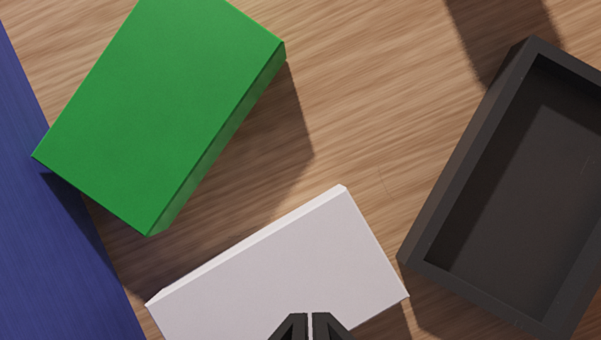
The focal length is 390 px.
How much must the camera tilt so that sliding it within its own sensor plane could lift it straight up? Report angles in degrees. About 89°
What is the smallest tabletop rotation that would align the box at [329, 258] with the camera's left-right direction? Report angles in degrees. About 30°
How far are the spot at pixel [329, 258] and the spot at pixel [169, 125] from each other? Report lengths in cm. About 7.3 centimeters
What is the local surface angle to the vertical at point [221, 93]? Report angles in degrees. About 90°
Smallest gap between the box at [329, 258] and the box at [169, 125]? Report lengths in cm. About 2.0 centimeters
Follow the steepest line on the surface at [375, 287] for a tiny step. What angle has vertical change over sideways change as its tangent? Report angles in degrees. About 0°
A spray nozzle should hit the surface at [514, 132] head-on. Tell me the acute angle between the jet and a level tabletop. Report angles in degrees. About 90°
